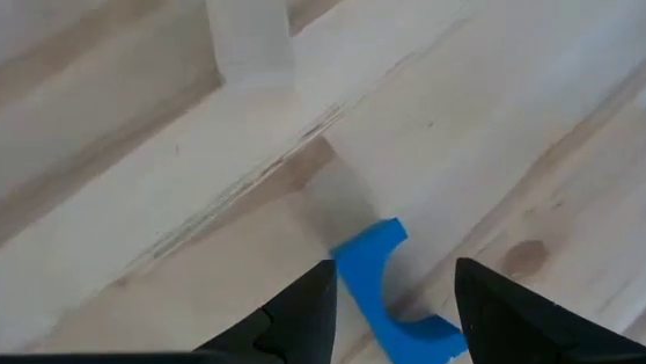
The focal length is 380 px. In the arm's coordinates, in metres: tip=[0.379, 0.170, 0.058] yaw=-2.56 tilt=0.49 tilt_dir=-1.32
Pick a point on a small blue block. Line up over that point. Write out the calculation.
Small blue block: pixel (423, 343)
Where the gripper would land: (373, 266)
Offset right in the picture ≈ 0.022 m
Offset up in the picture ≈ -0.032 m
Picture right, in the arm's axes = (cos(yaw), sin(yaw)) = (cos(-2.56), sin(-2.56)) = (-0.836, -0.549)
Picture up, in the arm's axes = (-sin(yaw), cos(yaw)) = (0.549, -0.836)
Move = offset right · picture right + offset up · picture up = 0.022 · (-0.836, -0.549) + (-0.032) · (0.549, -0.836) = (-0.036, 0.015) m
New position = tip + move = (0.379, 0.170) + (-0.036, 0.015) = (0.343, 0.185) m
Distance to move = √((-0.036)² + 0.015²) = 0.039 m
Lined up before moving (within 0.02 m)? 0.039 ≥ 0.02, so no
